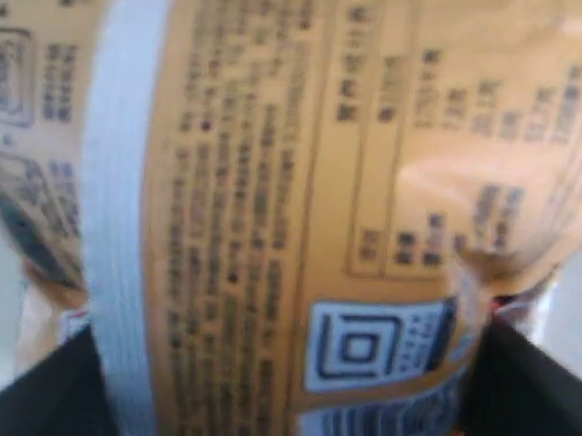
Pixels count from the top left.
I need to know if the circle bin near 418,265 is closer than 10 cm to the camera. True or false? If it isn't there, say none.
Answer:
none
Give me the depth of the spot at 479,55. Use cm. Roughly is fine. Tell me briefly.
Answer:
7 cm.
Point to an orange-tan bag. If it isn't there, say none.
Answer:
285,157
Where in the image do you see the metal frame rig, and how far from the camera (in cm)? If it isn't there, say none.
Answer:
none
